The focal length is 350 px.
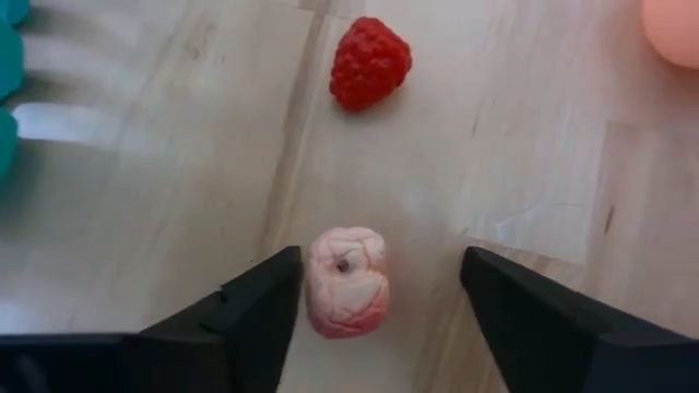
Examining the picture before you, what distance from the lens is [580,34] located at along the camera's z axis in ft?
0.40

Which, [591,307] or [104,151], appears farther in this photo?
[104,151]

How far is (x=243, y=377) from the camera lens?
0.210 feet

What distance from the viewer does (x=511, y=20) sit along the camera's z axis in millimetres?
125

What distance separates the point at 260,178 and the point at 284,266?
44 millimetres

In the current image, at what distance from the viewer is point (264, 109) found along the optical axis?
0.410 ft

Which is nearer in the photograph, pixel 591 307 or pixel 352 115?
pixel 591 307

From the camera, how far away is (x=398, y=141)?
122 mm

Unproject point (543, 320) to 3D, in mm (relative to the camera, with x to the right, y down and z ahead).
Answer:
(38, 24, 69)

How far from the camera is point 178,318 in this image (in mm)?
64

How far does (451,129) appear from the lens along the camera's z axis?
122 millimetres

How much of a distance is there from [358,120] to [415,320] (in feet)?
0.23

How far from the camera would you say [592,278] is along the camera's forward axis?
11.5 cm

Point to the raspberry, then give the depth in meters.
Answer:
[369,62], 0.108 meters

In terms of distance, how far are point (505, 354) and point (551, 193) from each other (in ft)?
0.20

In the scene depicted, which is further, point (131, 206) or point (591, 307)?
point (131, 206)

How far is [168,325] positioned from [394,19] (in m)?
0.12

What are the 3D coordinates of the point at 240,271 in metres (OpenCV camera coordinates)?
(-0.038, 0.024, 0.120)
